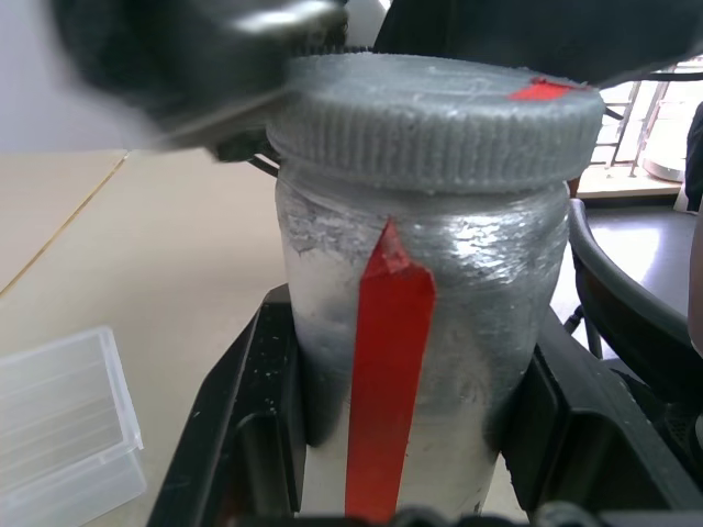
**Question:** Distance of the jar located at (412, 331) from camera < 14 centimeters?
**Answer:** Yes.

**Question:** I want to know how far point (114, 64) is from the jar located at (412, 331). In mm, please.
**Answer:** 58 millimeters.

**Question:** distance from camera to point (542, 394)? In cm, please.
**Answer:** 6.4 centimeters.

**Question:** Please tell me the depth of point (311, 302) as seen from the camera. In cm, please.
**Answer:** 6.2 centimeters.

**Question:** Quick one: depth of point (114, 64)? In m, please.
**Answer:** 0.063 meters.

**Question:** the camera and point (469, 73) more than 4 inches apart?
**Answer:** No.

